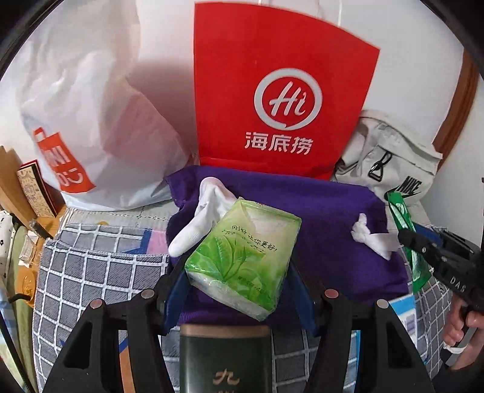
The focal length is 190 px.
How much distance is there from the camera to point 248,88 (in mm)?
182

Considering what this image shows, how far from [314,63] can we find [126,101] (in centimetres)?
20.8

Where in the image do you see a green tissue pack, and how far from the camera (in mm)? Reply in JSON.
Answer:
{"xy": [242, 260], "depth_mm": 98}

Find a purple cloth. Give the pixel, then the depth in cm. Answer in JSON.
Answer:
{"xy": [327, 242], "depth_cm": 25.6}

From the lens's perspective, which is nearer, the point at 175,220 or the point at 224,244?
the point at 224,244

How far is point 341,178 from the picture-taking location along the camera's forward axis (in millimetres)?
339

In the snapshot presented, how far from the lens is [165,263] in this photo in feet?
0.71

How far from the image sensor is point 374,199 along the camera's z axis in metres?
0.28

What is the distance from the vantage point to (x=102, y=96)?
4.15 inches

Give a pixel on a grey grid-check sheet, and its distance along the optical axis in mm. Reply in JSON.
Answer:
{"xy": [91, 272], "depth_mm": 189}

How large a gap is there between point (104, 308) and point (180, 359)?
0.10 meters

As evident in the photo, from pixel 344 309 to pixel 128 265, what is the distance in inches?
9.59

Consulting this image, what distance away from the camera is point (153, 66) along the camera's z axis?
0.22m

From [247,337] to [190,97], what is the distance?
13.77 inches

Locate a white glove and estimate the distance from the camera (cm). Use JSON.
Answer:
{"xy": [206, 211], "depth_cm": 20.7}

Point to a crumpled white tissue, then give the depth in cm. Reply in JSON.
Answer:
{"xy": [372, 239], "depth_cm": 24.1}

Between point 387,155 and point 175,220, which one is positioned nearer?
point 175,220

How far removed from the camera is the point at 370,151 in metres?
0.27

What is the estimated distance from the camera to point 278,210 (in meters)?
0.12

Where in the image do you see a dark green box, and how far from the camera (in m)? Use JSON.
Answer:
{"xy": [225, 357], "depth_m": 0.116}

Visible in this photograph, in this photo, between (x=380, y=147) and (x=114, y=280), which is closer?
(x=114, y=280)

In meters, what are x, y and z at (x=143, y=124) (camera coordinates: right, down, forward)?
(-0.110, -0.098, 0.176)

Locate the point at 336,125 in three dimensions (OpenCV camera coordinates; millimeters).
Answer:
(137, -119, 214)
